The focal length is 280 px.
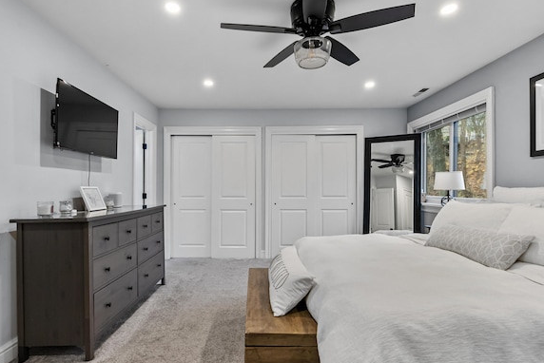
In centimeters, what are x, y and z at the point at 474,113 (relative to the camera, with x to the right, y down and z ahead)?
(232, -78, 337)

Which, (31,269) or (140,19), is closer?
(31,269)

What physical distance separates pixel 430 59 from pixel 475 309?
2657 mm

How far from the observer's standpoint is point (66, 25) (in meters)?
2.24

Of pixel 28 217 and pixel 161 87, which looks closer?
pixel 28 217

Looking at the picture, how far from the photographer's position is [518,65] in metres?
2.74

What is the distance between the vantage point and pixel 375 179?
454 cm

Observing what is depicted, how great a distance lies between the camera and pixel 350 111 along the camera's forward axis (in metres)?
4.71

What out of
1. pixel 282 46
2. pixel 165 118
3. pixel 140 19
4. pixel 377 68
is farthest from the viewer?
pixel 165 118

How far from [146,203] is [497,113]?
14.9 feet

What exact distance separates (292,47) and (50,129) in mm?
1985

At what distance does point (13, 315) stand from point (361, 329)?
7.29ft

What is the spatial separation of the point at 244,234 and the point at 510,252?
3485mm

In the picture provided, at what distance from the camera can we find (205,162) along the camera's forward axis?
4.65 meters

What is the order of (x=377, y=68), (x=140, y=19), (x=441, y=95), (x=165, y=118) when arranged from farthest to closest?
1. (x=165, y=118)
2. (x=441, y=95)
3. (x=377, y=68)
4. (x=140, y=19)

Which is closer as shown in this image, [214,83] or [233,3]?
[233,3]

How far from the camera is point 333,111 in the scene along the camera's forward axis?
4700 millimetres

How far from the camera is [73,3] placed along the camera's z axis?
198 centimetres

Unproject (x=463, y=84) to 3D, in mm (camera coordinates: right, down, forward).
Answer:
(2255, -1149, 3449)

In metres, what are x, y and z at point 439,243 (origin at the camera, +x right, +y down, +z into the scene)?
(1.26, 0.47, 2.17)

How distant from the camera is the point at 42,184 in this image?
82.7 inches

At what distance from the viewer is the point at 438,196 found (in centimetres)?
405

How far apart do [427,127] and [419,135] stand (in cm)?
19
